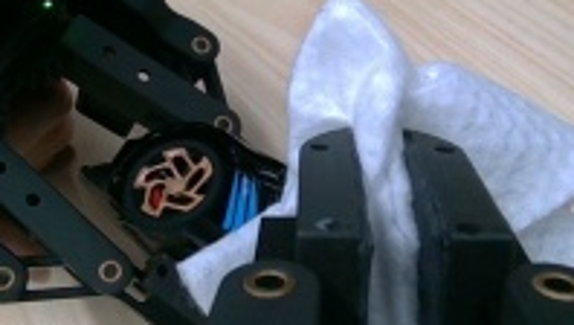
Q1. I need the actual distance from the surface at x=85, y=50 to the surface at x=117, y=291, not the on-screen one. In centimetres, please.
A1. 5.7 centimetres

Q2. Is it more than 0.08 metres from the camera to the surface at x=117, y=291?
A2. yes

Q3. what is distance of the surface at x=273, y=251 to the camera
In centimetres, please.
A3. 8.7 centimetres

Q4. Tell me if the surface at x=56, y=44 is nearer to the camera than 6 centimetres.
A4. no

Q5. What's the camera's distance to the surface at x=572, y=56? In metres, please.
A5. 0.214 metres

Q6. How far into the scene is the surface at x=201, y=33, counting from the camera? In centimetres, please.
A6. 16.7 centimetres

